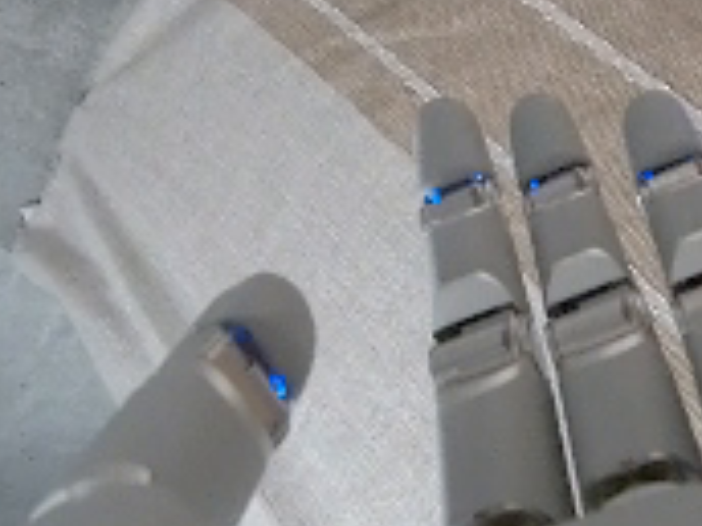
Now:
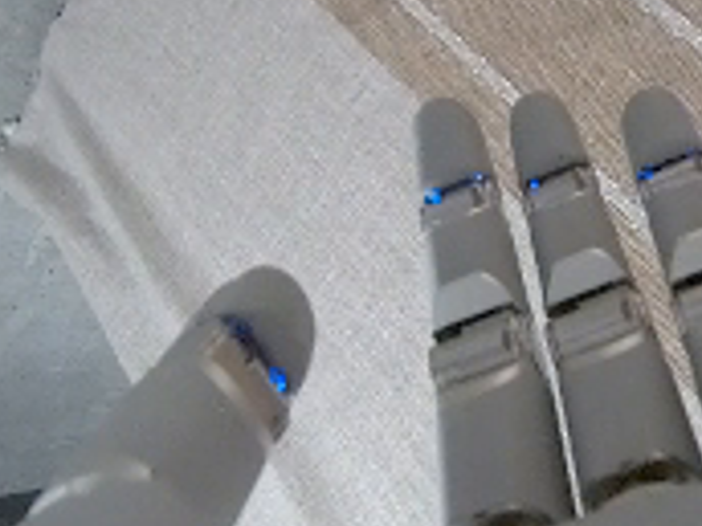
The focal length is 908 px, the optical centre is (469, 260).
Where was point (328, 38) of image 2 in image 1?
[348, 126]
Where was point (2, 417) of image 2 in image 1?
[8, 498]
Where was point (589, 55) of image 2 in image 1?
[604, 144]
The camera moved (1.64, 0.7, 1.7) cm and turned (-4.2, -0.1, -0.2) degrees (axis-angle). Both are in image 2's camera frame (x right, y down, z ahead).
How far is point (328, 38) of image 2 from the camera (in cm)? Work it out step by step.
Same point in image 1: (348, 126)
Lens distortion: small, but non-square pixels can throw off triangulation
Estimated depth ≈ 80.2 cm
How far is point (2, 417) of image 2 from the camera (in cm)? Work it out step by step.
Same point in image 1: (8, 498)
Lens distortion: small, but non-square pixels can throw off triangulation
Estimated depth ≈ 149.1 cm
